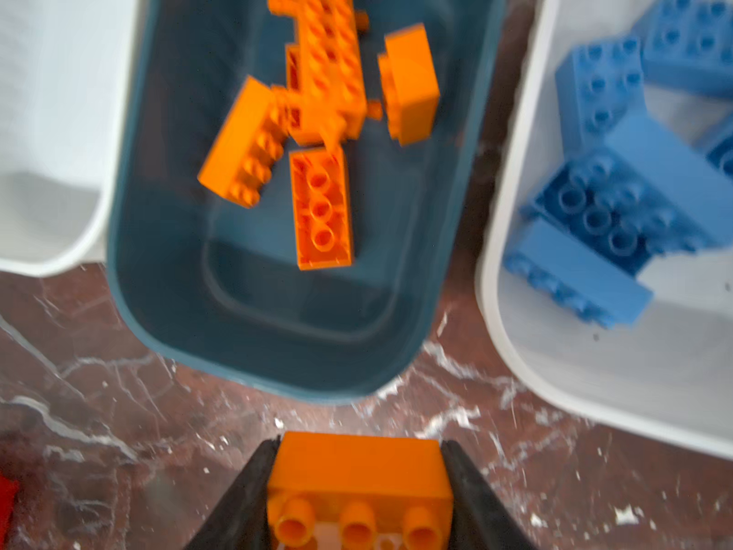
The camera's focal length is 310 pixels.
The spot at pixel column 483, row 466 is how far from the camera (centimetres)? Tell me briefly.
The camera sees the spot at pixel column 483, row 466 at a depth of 19.8 cm.
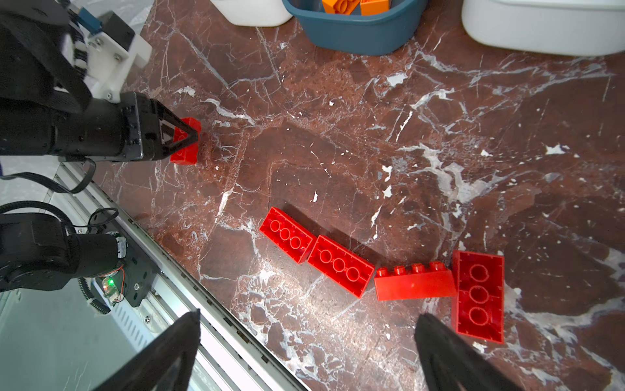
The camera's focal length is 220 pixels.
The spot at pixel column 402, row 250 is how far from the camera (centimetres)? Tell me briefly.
The camera sees the spot at pixel column 402, row 250 at a depth of 22.8 cm.
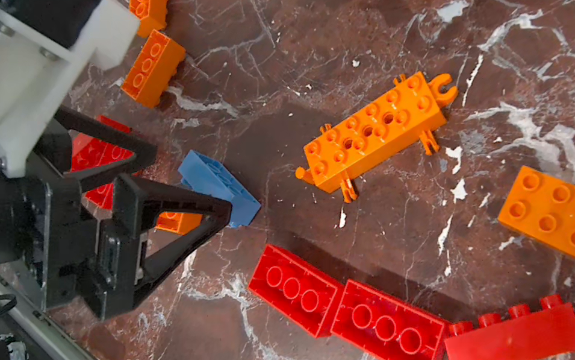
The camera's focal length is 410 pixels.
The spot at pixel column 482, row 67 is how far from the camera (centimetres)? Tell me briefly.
The camera sees the spot at pixel column 482, row 67 at a depth of 25.2 cm.
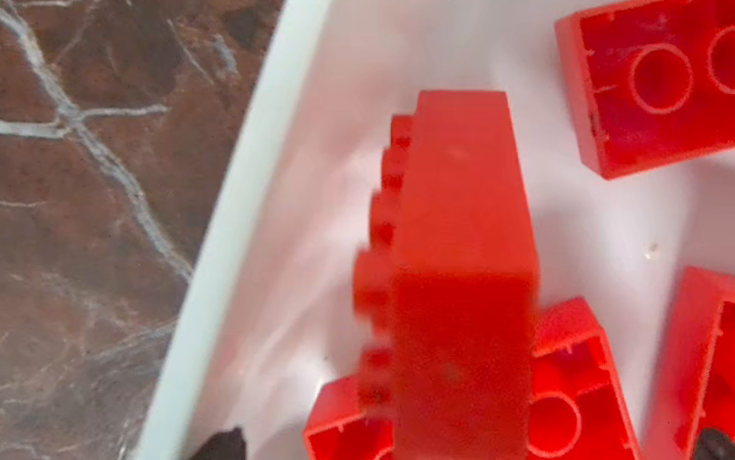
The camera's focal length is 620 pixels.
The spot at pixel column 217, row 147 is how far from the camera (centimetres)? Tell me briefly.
The camera sees the spot at pixel column 217, row 147 at a depth of 15.5 cm.
